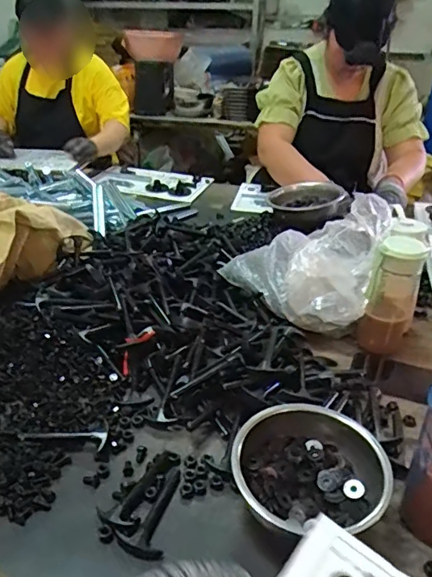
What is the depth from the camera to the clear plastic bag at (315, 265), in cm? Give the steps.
Edges: (231, 284), (387, 204)
Real span across the line of sight ≈ 31.2 cm
Span in pixels = √((387 − 231)² + (284 − 204)²) = 175 px
Focal length ≈ 520 px
Distance from the camera = focal length × real span ÷ span in pixels = 520 × 31.2 ÷ 175 = 92.7 cm
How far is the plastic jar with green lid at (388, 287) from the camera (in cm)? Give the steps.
Edges: (405, 235), (376, 354)
Real span across the line of sight ≈ 20.2 cm
Span in pixels = √((405 − 376)² + (354 − 235)²) = 122 px
Distance from the camera = focal length × real span ÷ span in pixels = 520 × 20.2 ÷ 122 = 86.1 cm
